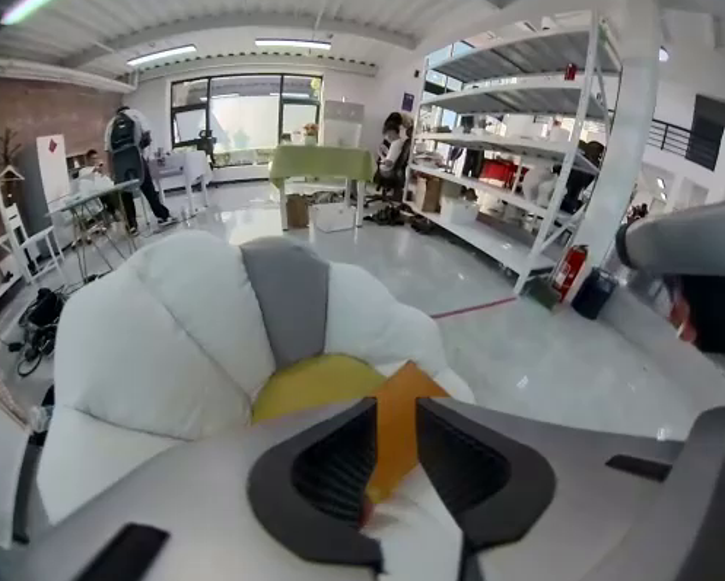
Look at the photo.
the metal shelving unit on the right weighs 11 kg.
Operator: Which one's further back, the point at column 409, row 396 or the surface at column 347, row 304?
Robot: surface at column 347, row 304
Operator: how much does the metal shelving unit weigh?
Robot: 11 kg
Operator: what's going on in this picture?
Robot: a gripper's black-tipped jaws are in front of a puffy armchair in a bright workshop-like room with shelves, tables and a few people in the background.
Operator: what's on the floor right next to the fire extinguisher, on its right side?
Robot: a dark bin is next to it.
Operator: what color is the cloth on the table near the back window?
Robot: it's light green.
